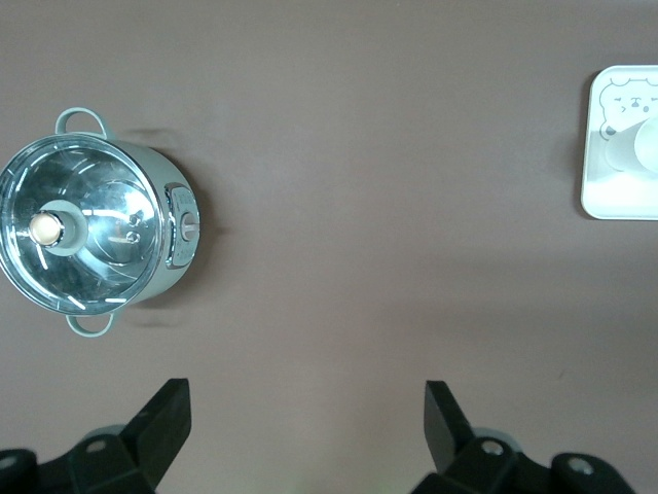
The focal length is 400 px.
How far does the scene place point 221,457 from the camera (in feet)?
2.275

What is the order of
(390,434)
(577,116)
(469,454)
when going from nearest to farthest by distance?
(469,454) → (577,116) → (390,434)

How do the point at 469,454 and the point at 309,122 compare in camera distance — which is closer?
the point at 469,454

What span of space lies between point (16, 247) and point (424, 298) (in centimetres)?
58.7

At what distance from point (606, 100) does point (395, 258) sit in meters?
0.386

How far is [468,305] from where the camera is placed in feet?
2.076

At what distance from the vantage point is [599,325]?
2.040ft

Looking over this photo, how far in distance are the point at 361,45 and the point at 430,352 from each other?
49.1 centimetres

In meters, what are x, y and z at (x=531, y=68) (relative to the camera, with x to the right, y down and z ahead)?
(0.295, -0.272, 0.587)

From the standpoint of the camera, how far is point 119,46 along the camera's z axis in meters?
0.625

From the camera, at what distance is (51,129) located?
2.123 feet

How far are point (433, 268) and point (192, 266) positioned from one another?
15.40 inches

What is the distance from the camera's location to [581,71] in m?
0.583

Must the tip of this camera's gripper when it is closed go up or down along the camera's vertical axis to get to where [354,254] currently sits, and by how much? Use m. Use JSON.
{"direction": "up", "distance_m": 0.057}

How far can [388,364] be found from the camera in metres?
0.653

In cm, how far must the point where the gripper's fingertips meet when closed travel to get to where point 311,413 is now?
55.0

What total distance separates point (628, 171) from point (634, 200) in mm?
57

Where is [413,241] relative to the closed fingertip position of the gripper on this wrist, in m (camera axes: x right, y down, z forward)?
(0.139, -0.078, 0.463)

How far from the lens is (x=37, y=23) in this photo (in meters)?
0.629

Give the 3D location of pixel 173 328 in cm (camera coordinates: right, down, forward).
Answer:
(-26.9, 13.1, 67.2)

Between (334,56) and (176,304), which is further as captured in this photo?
(176,304)

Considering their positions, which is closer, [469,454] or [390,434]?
[469,454]

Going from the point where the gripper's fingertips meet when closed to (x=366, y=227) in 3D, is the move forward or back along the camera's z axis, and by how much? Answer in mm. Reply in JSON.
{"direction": "forward", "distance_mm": 466}

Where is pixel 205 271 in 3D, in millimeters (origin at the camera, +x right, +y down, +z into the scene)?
(-210, 33, 657)

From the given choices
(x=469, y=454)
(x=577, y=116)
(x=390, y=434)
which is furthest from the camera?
(x=390, y=434)

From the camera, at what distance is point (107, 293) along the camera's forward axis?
578mm

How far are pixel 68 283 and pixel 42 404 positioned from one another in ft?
0.987
